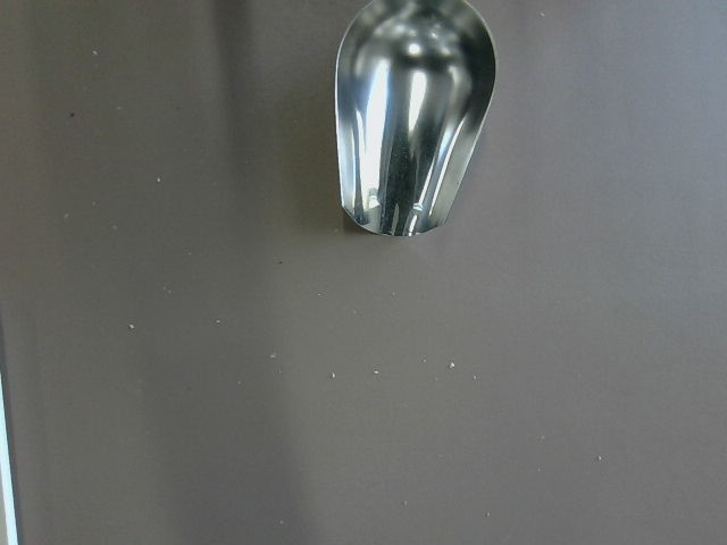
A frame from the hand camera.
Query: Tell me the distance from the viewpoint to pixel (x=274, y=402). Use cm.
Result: 35.5 cm.
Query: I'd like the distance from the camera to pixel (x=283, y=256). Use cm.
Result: 35.3 cm.
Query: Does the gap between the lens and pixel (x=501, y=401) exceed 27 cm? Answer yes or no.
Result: Yes.
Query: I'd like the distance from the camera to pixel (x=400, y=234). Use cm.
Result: 34.5 cm.
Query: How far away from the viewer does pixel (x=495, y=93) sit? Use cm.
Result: 35.7 cm.
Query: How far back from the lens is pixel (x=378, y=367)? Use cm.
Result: 35.7 cm.
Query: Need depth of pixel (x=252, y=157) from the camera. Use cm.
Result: 35.2 cm.
